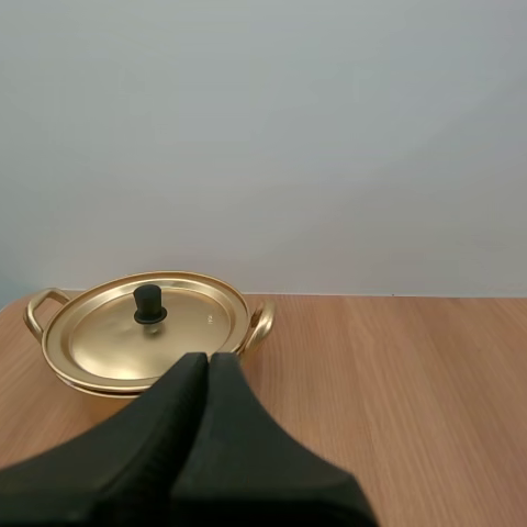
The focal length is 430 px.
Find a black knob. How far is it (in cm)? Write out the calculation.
Position in the image: (148, 302)
Edges: (148, 283), (150, 324)
Size in the image = sqrt((150 - 148)^2 + (324 - 283)^2) = 41 px
Physical size ≈ 3.3 cm
Depth = focal length * physical size / size in the image = 430 * 3.3 / 41 = 34.6 cm
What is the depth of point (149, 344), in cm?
33.0
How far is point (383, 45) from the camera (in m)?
0.402
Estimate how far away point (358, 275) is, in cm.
51.7
